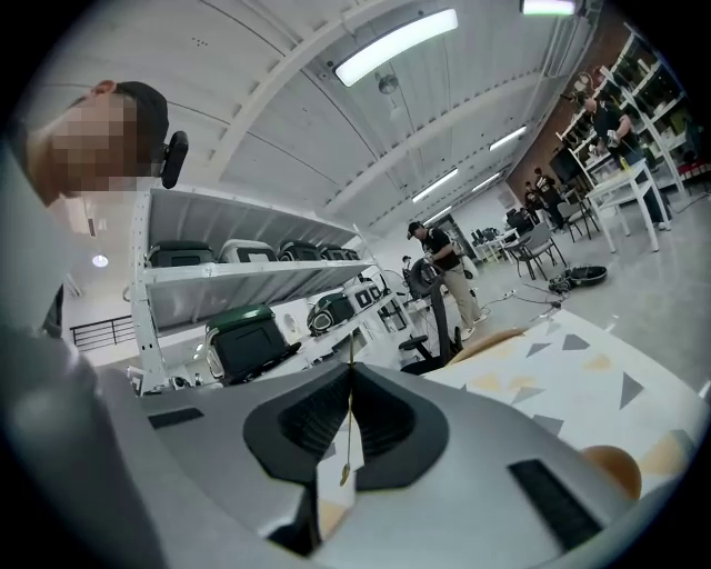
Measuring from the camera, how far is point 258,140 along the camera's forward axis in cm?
122.6

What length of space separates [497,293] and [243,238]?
3.646 m

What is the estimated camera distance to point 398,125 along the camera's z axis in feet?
5.907

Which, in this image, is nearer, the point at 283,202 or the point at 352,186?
the point at 283,202

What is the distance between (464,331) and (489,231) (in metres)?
3.752

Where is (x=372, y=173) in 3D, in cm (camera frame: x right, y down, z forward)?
(26.3, -168.4, 240.9)

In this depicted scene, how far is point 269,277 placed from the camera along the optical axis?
2.715 feet

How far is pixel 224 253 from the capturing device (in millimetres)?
686

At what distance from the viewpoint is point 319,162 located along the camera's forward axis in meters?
1.917

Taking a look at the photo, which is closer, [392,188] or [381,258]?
[392,188]

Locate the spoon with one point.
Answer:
(348,438)

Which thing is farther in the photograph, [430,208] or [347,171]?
[430,208]

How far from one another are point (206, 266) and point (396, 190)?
12.673 ft

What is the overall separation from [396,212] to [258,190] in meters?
3.681

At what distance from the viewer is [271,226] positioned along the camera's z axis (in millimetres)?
1082

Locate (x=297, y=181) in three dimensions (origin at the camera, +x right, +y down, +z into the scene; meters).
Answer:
(-0.802, -1.333, 2.027)

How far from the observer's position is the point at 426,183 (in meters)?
3.747

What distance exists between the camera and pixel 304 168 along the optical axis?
6.187 ft
